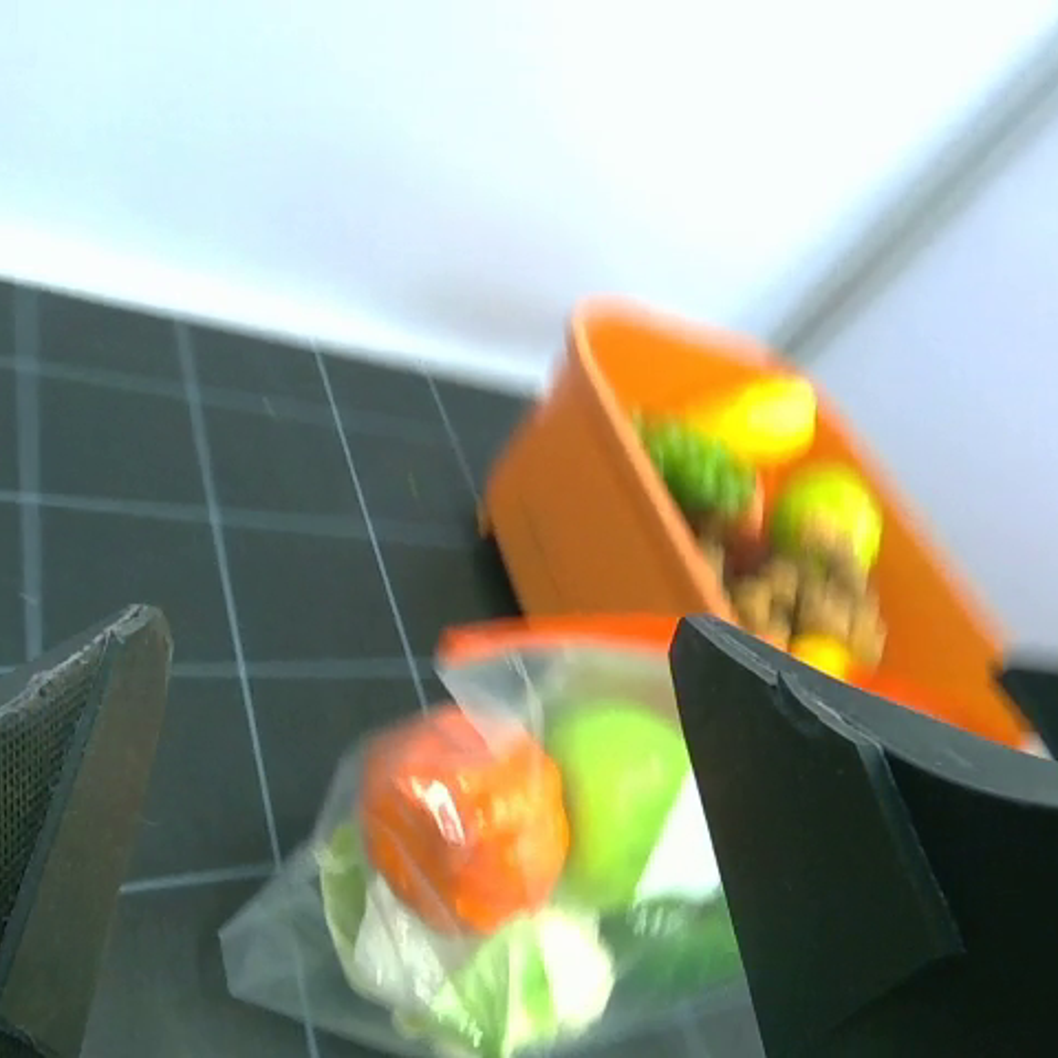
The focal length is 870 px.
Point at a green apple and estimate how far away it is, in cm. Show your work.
Position in the image: (622, 759)
Edges: (566, 809), (678, 795)
Apparent size = sqrt((678 - 566)**2 + (809 - 795)**2) = 113 px
Actual size ~ 3.8 cm
Depth = focal length * actual size / apparent size = 870 * 3.8 / 113 = 29.3 cm
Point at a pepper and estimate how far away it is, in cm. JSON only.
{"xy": [466, 832], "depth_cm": 28.7}
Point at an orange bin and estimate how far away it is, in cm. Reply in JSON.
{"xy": [594, 534], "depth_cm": 51.2}
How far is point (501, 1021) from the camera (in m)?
0.297
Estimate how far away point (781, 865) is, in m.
0.106
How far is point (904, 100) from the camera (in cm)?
70.3
